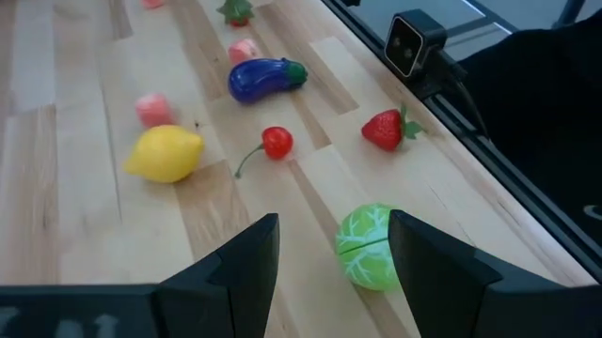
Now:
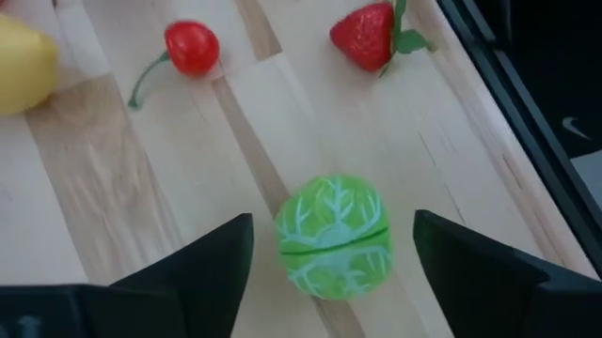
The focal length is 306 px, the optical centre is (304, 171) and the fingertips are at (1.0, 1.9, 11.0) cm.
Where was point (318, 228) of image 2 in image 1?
[365, 231]
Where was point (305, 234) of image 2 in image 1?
[356, 235]
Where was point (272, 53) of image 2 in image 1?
[325, 144]
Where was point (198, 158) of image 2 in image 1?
[278, 207]
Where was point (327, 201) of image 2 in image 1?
[369, 214]
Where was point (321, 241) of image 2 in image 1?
[367, 238]
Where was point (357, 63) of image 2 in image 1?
[381, 146]
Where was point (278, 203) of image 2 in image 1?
[334, 235]
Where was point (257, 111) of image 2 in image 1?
[317, 178]
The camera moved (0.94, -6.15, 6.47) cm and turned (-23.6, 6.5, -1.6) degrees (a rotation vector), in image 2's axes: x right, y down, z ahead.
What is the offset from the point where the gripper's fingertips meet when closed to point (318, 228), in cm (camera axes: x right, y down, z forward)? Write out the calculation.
In image 1: (365, 231)
Lens distortion: small
With the camera's turn undone = (365, 231) rotated by (23.6, -6.5, 1.6) degrees = (329, 104)
Disparity in y = 104 − 228 = -124 px
Pixels from centre = 104 − 171 = -67 px
Depth = (focal length × move down − pixels from centre × move ahead) ÷ disparity = (306 × (-6.15) − (-67) × 6.47) ÷ (-124) = (-1881.9 − (-433.49)) ÷ (-124) = -1448.41 ÷ (-124) = 11.7 cm
Right of the camera = (x − centre x) × depth ÷ focal length = (318 − 304) × 11.7 ÷ 306 = 0.5 cm
Down from the camera = (y − centre y) × depth ÷ focal length = (228 − 171) × 11.7 ÷ 306 = 2.2 cm
From the fingertips = (right, down, depth) − fingertips = (0.5, 2.2, 11.7) − (1.0, 1.9, 11.0) = (-0.5, 0.3, 0.7) cm
Between the fingers? maybe
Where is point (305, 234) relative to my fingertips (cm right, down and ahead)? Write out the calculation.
In image 1: (356, 235)
Lens distortion: small
With the camera's turn undone = (356, 235) rotated by (23.6, -6.5, 1.6) degrees = (320, 108)
Disparity in y = 108 − 234 = -126 px
Pixels from centre = 108 − 171 = -63 px
Depth = (focal length × move down − pixels from centre × move ahead) ÷ disparity = (306 × (-6.15) − (-63) × 6.47) ÷ (-126) = (-1881.9 − (-407.61)) ÷ (-126) = -1474.29 ÷ (-126) = 11.7 cm
Right of the camera = (x − centre x) × depth ÷ focal length = (305 − 304) × 11.7 ÷ 306 = 0.0 cm
Down from the camera = (y − centre y) × depth ÷ focal length = (234 − 171) × 11.7 ÷ 306 = 2.4 cm
From the fingertips = (right, down, depth) − fingertips = (0.0, 2.4, 11.7) − (1.0, 1.9, 11.0) = (-1.0, 0.5, 0.7) cm
Between the fingers? maybe
